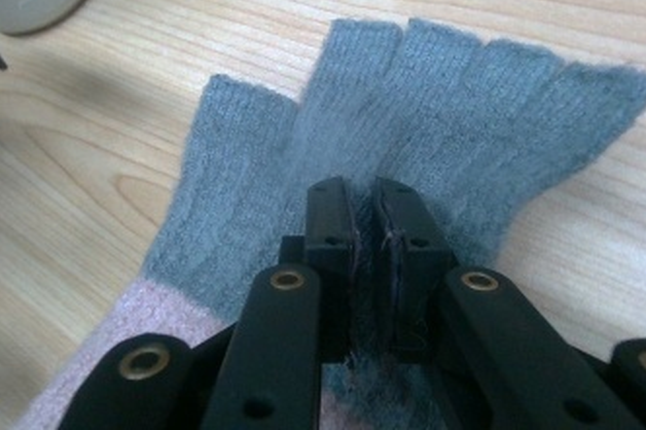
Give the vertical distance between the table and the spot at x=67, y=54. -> about 0.000 m
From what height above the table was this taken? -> about 0.114 m
